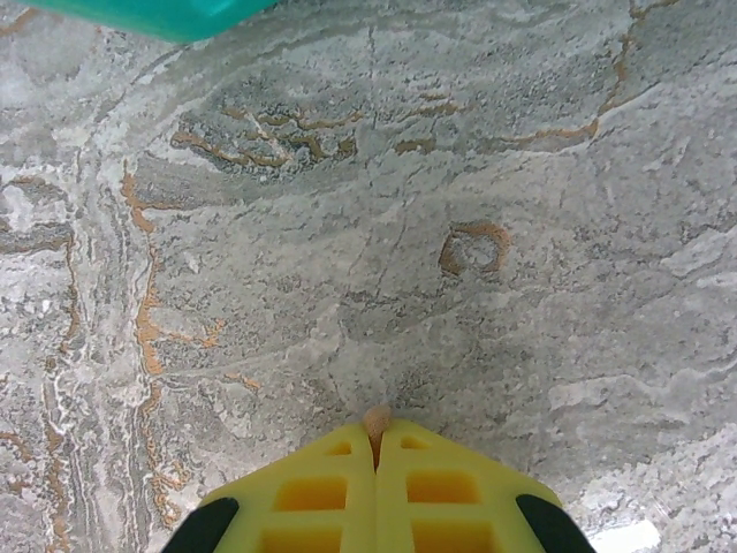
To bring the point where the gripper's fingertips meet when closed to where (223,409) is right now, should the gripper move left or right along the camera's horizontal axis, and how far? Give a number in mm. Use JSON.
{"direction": "left", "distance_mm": 34}

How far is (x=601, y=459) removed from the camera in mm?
91

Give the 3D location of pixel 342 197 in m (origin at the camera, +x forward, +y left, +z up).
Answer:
(0.095, 0.006, 0.017)

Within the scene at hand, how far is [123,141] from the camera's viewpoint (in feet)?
0.33

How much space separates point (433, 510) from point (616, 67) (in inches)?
3.40

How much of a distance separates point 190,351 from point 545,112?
91mm

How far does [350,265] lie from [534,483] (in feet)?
0.17

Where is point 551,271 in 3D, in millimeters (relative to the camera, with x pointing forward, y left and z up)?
(90, -36, 1)

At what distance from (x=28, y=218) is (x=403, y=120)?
0.293ft

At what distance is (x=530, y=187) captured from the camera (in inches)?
3.54

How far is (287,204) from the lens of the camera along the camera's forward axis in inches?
3.78

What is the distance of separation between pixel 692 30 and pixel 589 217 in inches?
1.55

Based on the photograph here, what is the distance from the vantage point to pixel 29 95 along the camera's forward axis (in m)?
0.10

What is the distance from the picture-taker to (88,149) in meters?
0.10

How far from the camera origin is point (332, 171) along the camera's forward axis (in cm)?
9.5

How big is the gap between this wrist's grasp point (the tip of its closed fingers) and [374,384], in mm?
13

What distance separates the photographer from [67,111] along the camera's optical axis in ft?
0.33

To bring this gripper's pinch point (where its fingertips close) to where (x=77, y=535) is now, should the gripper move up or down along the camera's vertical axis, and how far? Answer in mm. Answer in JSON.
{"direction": "down", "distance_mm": 27}

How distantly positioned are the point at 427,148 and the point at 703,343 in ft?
0.22

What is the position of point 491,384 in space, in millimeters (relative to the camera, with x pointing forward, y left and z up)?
(93, -25, -22)

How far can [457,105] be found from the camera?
0.09 metres

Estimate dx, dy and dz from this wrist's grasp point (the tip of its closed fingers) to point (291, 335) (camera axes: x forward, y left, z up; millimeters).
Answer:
(4, 18, 23)
